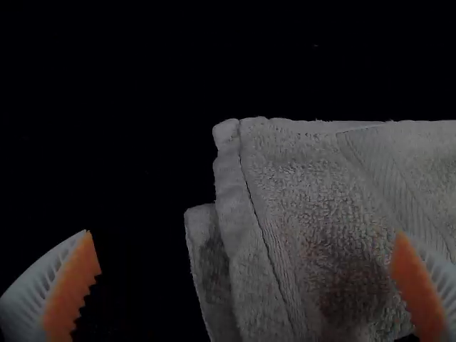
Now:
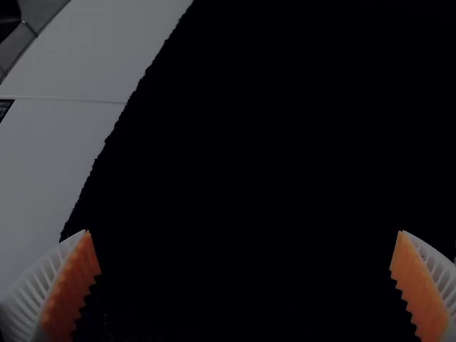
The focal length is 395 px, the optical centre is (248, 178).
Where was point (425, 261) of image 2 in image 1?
on the gripper
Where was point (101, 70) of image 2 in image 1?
out of view
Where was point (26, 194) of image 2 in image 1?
out of view
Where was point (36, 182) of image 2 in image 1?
out of view
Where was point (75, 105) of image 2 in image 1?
out of view
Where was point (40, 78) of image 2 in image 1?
out of view
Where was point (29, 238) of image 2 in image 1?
out of view
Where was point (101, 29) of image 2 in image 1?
out of view
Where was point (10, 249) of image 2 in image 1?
out of view
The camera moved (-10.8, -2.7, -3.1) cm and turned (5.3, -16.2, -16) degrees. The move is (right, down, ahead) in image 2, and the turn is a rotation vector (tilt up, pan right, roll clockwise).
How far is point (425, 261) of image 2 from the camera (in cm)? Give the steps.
In image 1: it moves with the camera, so can't triangulate
Estimated depth ≈ 10.6 cm
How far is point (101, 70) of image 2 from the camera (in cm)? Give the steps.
In image 1: out of view, so can't triangulate
Estimated depth ≈ 33.4 cm
